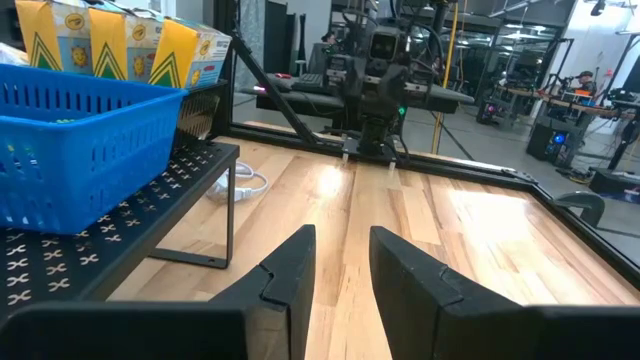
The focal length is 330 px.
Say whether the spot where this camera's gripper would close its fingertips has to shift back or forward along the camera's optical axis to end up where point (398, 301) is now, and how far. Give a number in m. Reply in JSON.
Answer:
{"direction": "back", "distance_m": 0.030}

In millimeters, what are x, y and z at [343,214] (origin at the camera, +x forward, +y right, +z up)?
(500, 41, -51)

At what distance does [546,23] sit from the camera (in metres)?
4.196

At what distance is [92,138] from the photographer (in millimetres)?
135

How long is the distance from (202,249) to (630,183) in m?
4.510

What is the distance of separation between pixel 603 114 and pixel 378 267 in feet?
16.544

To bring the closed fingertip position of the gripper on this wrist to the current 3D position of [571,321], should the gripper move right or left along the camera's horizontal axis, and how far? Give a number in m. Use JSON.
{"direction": "right", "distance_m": 0.017}

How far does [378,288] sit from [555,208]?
26.95 inches

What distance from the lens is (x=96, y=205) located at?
0.157 m

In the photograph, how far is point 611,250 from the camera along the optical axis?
484 millimetres

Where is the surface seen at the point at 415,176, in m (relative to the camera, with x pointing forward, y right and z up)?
(0.708, 0.215, 0.011)

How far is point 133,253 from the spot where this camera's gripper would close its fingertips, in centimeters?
10.5

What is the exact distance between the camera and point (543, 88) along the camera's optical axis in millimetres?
4371

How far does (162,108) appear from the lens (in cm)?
18.4

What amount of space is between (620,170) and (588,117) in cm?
75.4

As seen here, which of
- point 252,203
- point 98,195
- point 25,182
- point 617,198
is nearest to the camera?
point 25,182

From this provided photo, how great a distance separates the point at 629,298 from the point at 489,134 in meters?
5.301

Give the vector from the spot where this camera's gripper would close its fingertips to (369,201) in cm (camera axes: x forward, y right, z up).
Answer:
(44.6, 7.9, -1.6)

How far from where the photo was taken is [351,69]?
0.537m

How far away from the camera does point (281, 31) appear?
567.2 cm

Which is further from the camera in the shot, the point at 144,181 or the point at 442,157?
the point at 442,157

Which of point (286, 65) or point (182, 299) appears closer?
point (182, 299)

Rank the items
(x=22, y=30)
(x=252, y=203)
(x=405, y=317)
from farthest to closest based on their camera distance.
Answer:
(x=252, y=203) > (x=22, y=30) > (x=405, y=317)

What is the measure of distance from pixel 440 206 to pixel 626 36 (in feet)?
17.309

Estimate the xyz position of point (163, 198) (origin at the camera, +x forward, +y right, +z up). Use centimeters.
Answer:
(19.5, -9.3, -1.0)

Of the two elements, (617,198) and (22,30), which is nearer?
(22,30)

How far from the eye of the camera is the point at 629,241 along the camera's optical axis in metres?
2.578
